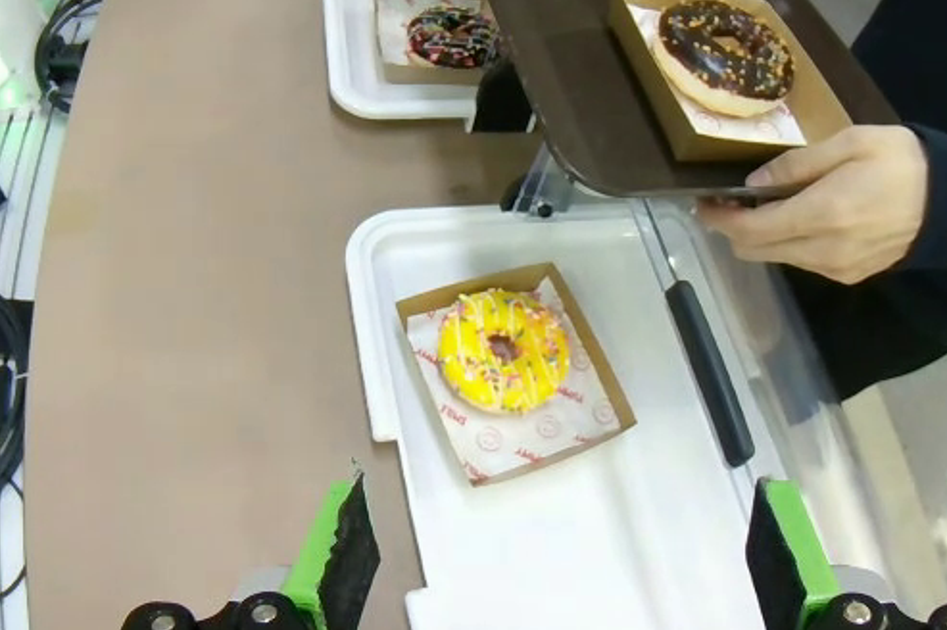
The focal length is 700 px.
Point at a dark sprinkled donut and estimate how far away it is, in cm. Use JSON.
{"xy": [734, 52], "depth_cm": 39.4}
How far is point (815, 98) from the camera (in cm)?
40.5
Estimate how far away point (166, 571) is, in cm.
37.2
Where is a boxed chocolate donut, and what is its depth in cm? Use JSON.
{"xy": [807, 116], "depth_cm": 40.3}
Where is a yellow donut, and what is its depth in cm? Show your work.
Pixel: (504, 360)
Edges: (438, 351), (567, 351)
Span in pixels = 567 - 438 = 129 px
Real span ≈ 9.3 cm
Depth = focal length * real span / span in pixels = 700 * 9.3 / 129 = 50.5 cm
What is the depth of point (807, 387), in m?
0.550
